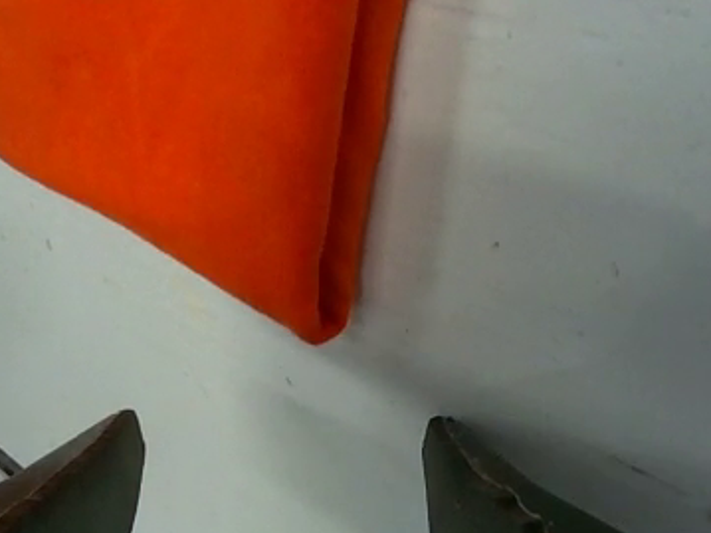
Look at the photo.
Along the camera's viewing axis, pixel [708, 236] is 102 millimetres out.
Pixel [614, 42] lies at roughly 101 millimetres from the camera.
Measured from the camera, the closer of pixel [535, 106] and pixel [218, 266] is pixel [535, 106].
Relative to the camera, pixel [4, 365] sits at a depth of 288 millimetres.
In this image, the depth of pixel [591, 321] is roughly 118 millimetres.
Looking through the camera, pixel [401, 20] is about 119 millimetres away.
